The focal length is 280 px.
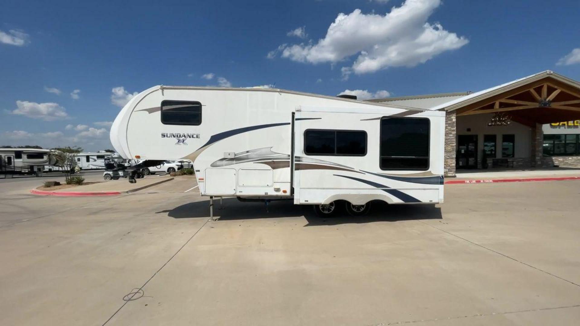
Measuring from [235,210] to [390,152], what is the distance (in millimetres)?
4785

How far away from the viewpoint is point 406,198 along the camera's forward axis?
664 centimetres

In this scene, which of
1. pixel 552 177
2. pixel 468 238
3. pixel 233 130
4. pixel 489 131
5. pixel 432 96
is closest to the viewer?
pixel 468 238

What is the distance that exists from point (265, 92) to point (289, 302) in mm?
4845

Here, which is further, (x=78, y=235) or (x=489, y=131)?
(x=489, y=131)

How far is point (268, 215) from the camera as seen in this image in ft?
25.2

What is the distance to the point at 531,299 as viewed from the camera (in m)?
3.24

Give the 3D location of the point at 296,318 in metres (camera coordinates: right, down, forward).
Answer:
(0.07, 1.66, 2.95)

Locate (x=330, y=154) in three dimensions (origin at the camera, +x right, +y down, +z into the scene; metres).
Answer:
(0.94, -0.20, 6.39)

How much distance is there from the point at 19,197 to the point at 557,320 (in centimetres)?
1729

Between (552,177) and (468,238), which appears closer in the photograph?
(468,238)

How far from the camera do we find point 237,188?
6.64 metres

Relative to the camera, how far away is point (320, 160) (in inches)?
251

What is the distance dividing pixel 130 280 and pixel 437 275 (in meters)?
4.31

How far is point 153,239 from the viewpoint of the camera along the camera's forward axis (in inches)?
224

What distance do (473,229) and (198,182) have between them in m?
6.30

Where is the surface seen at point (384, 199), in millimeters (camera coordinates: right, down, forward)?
(2265, 871, 6609)

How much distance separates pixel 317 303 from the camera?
10.6ft

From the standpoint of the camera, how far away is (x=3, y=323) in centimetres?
296

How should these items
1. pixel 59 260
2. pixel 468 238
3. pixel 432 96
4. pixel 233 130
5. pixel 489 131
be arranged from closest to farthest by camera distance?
pixel 59 260 < pixel 468 238 < pixel 233 130 < pixel 489 131 < pixel 432 96

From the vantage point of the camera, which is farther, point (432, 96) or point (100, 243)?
point (432, 96)

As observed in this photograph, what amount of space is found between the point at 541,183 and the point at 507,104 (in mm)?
7195

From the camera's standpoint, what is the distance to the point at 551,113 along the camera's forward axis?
19.0 metres
